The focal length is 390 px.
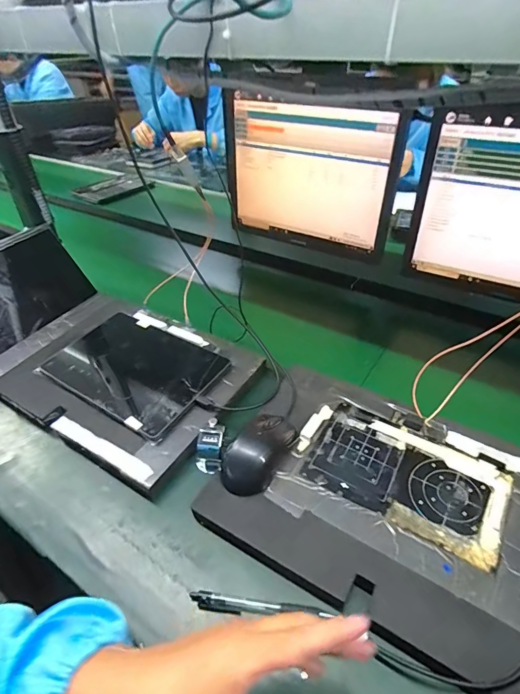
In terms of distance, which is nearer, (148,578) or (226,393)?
(148,578)

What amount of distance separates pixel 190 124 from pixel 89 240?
2.748 ft

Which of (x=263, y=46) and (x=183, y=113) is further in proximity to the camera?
(x=183, y=113)

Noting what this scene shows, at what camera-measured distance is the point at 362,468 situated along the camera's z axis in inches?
18.16

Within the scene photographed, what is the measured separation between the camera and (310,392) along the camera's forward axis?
1.790 ft

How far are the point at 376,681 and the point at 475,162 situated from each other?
2.197 feet

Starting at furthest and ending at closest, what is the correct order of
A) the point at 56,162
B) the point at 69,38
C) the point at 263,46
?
the point at 56,162 > the point at 69,38 > the point at 263,46

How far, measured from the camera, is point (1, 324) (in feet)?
2.181

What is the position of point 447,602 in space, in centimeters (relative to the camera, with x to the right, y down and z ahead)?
(17.0, 23.1, 35.5)

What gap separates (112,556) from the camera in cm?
41.8

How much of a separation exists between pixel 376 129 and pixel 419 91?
0.332m

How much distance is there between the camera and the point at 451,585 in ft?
1.197

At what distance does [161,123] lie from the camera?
150.2 centimetres

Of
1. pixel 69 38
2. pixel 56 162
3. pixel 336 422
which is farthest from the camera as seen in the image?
pixel 56 162

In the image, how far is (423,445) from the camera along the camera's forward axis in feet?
1.574

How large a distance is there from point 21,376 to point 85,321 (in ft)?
0.459

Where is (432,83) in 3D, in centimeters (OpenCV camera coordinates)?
(15.8, -24.2, 36.0)

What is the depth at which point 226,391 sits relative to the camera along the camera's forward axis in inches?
22.01

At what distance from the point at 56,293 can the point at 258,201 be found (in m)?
0.456

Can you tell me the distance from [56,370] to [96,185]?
95.3 cm

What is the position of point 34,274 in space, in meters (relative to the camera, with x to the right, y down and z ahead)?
(-0.385, -0.123, 0.667)

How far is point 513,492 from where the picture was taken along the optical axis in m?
0.428

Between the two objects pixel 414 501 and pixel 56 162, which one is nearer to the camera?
pixel 414 501
